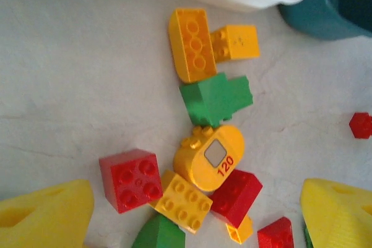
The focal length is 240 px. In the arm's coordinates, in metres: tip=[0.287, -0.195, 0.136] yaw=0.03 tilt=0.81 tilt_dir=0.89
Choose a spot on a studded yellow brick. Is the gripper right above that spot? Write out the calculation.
Studded yellow brick: pixel (182, 201)
Going straight down, the gripper lands at: (127, 167)
Error right in the image ≈ 0.054 m
Error up in the image ≈ -0.034 m
Image right, in the arm's axes = (cos(yaw), sin(yaw)) = (cos(0.03), sin(0.03)) = (1.000, 0.030)
Image up, in the arm's axes = (-sin(yaw), cos(yaw)) = (-0.030, 1.000)
Move = error right × image right + error up × image up = 0.054 × (1.000, 0.030) + (-0.034) × (-0.030, 1.000) = (0.055, -0.032) m
Goal = tip + move = (0.287, -0.195) + (0.055, -0.032) = (0.342, -0.227) m
Distance to move = √(0.055² + (-0.032)²) = 0.064 m
Lined up (within 0.02 m)? 0.064 ≥ 0.02, so no
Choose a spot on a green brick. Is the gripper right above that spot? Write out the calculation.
Green brick: pixel (216, 98)
Going straight down, the gripper lands at: (127, 167)
Error right in the image ≈ 0.079 m
Error up in the image ≈ 0.052 m
Image right, in the arm's axes = (cos(yaw), sin(yaw)) = (cos(0.03), sin(0.03)) = (1.000, 0.030)
Image up, in the arm's axes = (-sin(yaw), cos(yaw)) = (-0.030, 1.000)
Move = error right × image right + error up × image up = 0.079 × (1.000, 0.030) + 0.052 × (-0.030, 1.000) = (0.077, 0.054) m
Goal = tip + move = (0.287, -0.195) + (0.077, 0.054) = (0.364, -0.141) m
Distance to move = √(0.077² + 0.054²) = 0.094 m
Lined up (within 0.02 m)? 0.094 ≥ 0.02, so no
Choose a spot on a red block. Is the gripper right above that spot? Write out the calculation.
Red block: pixel (131, 178)
Going straight down, the gripper lands at: (127, 167)
Error right in the image ≈ 0.002 m
Error up in the image ≈ -0.007 m
Image right, in the arm's axes = (cos(yaw), sin(yaw)) = (cos(0.03), sin(0.03)) = (1.000, 0.030)
Image up, in the arm's axes = (-sin(yaw), cos(yaw)) = (-0.030, 1.000)
Move = error right × image right + error up × image up = 0.002 × (1.000, 0.030) + (-0.007) × (-0.030, 1.000) = (0.002, -0.007) m
Goal = tip + move = (0.287, -0.195) + (0.002, -0.007) = (0.289, -0.202) m
Distance to move = √(0.002² + (-0.007)²) = 0.007 m
Lined up (within 0.02 m)? 0.007 < 0.02, so yes
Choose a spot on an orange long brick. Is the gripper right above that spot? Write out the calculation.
Orange long brick: pixel (193, 44)
Going straight down, the gripper lands at: (127, 167)
Error right in the image ≈ 0.061 m
Error up in the image ≈ 0.100 m
Image right, in the arm's axes = (cos(yaw), sin(yaw)) = (cos(0.03), sin(0.03)) = (1.000, 0.030)
Image up, in the arm's axes = (-sin(yaw), cos(yaw)) = (-0.030, 1.000)
Move = error right × image right + error up × image up = 0.061 × (1.000, 0.030) + 0.100 × (-0.030, 1.000) = (0.058, 0.102) m
Goal = tip + move = (0.287, -0.195) + (0.058, 0.102) = (0.345, -0.093) m
Distance to move = √(0.058² + 0.102²) = 0.117 m
Lined up (within 0.02 m)? 0.117 ≥ 0.02, so no
